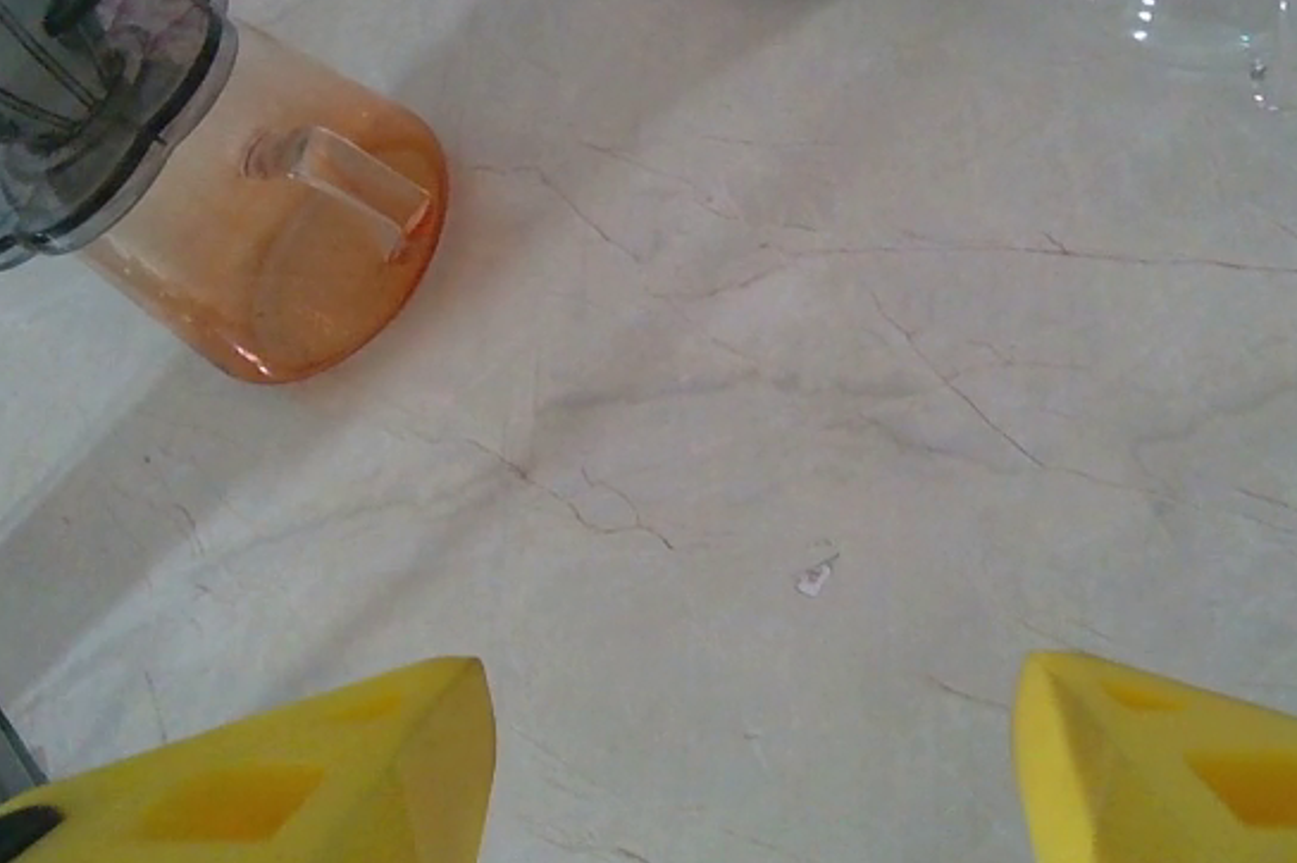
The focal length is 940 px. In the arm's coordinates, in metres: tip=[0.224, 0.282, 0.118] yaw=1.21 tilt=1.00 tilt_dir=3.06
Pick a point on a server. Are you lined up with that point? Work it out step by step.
Server: pixel (294, 256)
Spot straight below the gripper: (965, 770)
Offset right in the picture ≈ -0.156 m
Offset up in the picture ≈ 0.130 m
Picture right, in the arm's axes = (cos(yaw), sin(yaw)) = (cos(1.21), sin(1.21)) = (0.353, 0.936)
Picture up, in the arm's axes = (-sin(yaw), cos(yaw)) = (-0.936, 0.353)
Move = offset right × picture right + offset up × picture up = -0.156 × (0.353, 0.936) + 0.130 × (-0.936, 0.353) = (-0.177, -0.100) m
Target = tip + move = (0.224, 0.282) + (-0.177, -0.100) = (0.047, 0.182) m
Distance to move = √((-0.177)² + (-0.100)²) = 0.203 m
Lined up (within 0.02 m)? 0.203 ≥ 0.02, so no
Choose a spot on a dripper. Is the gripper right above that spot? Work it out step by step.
Dripper: pixel (82, 98)
Spot straight below the gripper: (965, 770)
Offset right in the picture ≈ -0.175 m
Offset up in the picture ≈ 0.150 m
Picture right, in the arm's axes = (cos(yaw), sin(yaw)) = (cos(1.21), sin(1.21)) = (0.353, 0.936)
Picture up, in the arm's axes = (-sin(yaw), cos(yaw)) = (-0.936, 0.353)
Move = offset right × picture right + offset up × picture up = -0.175 × (0.353, 0.936) + 0.150 × (-0.936, 0.353) = (-0.202, -0.111) m
Target = tip + move = (0.224, 0.282) + (-0.202, -0.111) = (0.022, 0.171) m
Distance to move = √((-0.202)² + (-0.111)²) = 0.230 m
Lined up (within 0.02 m)? 0.230 ≥ 0.02, so no
